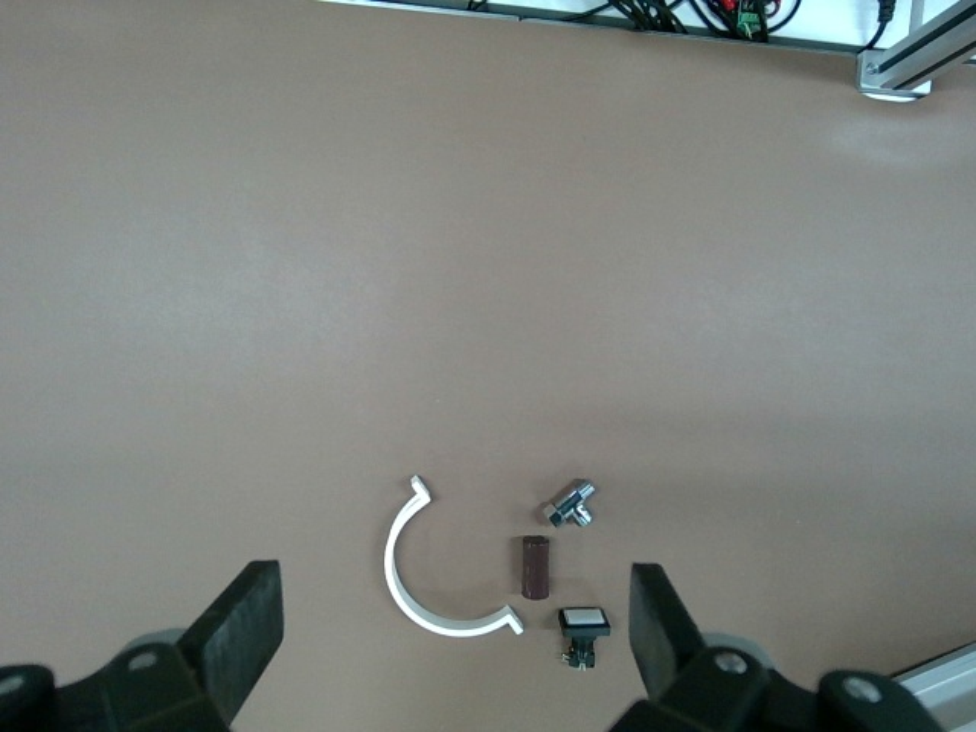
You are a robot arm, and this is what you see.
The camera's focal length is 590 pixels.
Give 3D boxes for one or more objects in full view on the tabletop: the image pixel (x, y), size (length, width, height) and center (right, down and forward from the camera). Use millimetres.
1. white curved plastic handle: [420, 615], [194, 94, 20], [-56, 222, 625] mm
2. dark brown cylinder: [536, 548], [66, 24, 22], [50, 214, 630] mm

